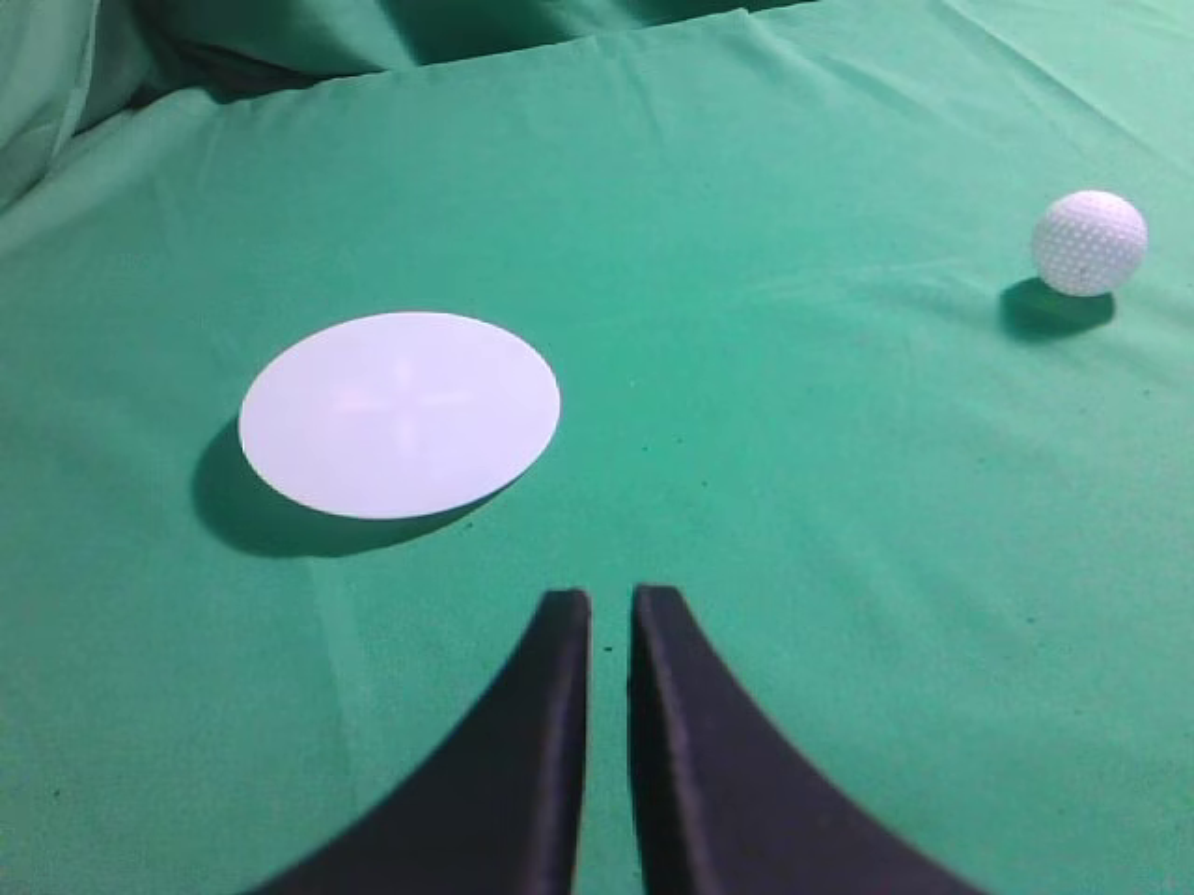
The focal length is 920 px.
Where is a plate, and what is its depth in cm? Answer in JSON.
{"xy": [402, 413], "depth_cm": 34.6}
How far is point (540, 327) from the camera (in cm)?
39.2
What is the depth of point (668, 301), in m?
0.396
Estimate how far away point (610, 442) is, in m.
0.330
